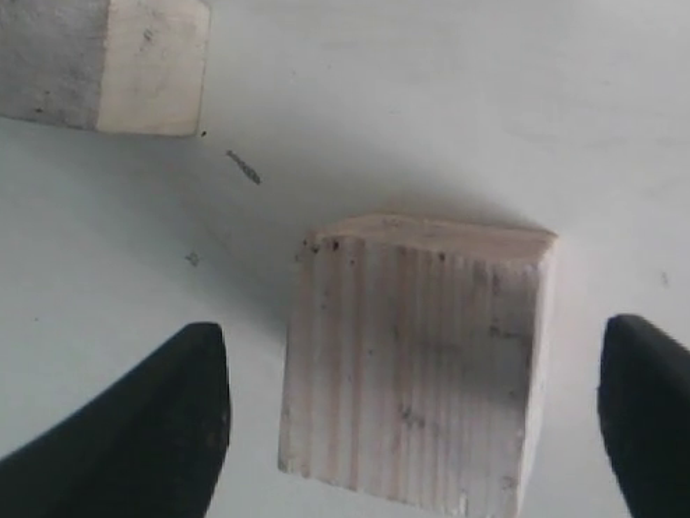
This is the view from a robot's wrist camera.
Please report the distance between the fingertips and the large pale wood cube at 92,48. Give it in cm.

11 centimeters

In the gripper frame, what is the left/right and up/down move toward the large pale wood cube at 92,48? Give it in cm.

left: 8 centimeters, up: 4 centimeters

